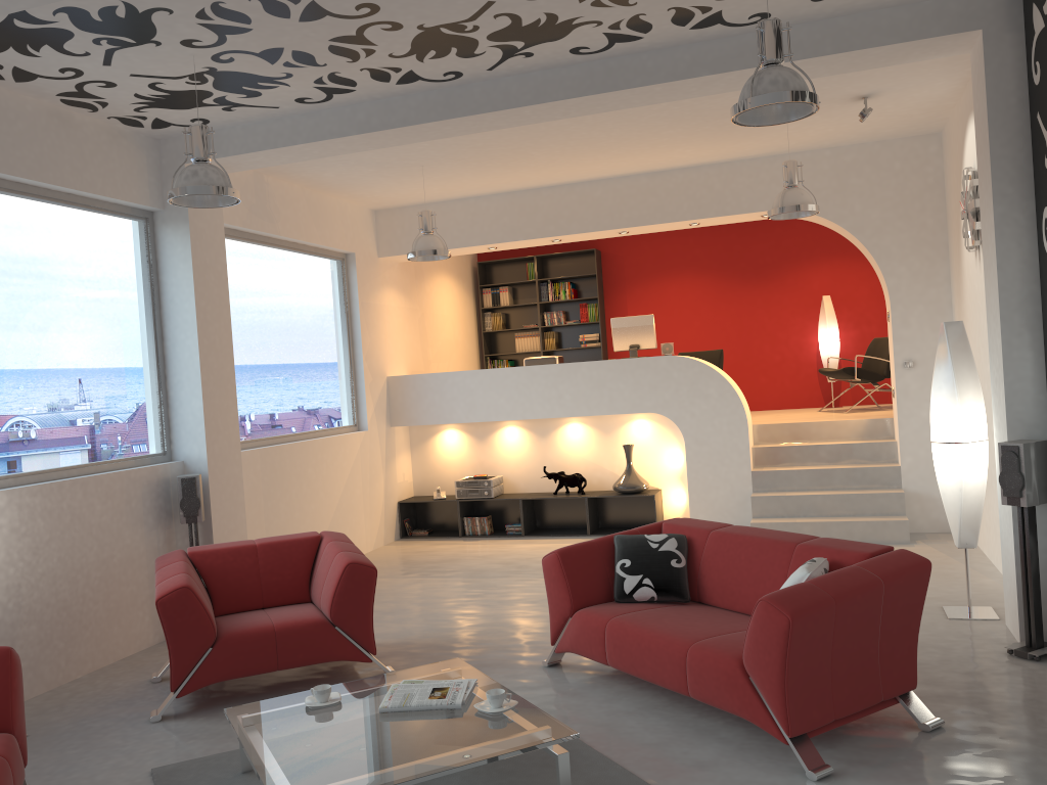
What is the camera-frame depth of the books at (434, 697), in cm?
384.1
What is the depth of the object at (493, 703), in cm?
367.2
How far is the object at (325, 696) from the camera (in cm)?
387.9
